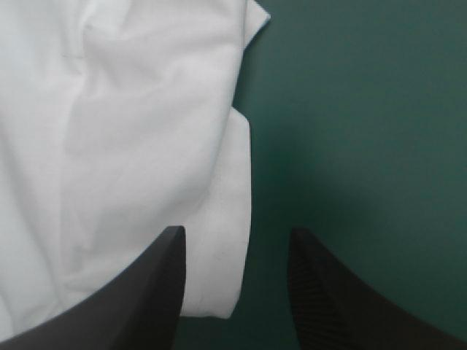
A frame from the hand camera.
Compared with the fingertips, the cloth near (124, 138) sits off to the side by 5.5 centimetres left.
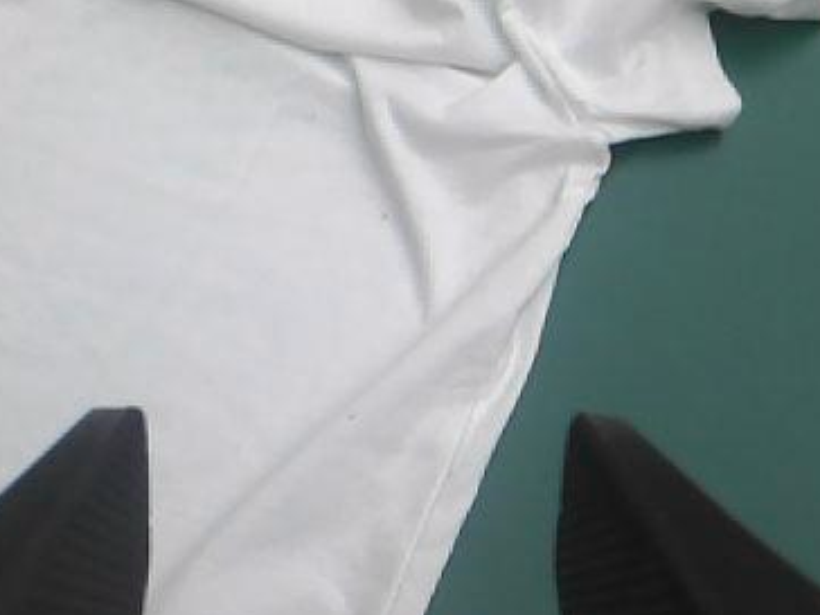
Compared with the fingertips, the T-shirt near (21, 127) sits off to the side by 15.4 centimetres left.
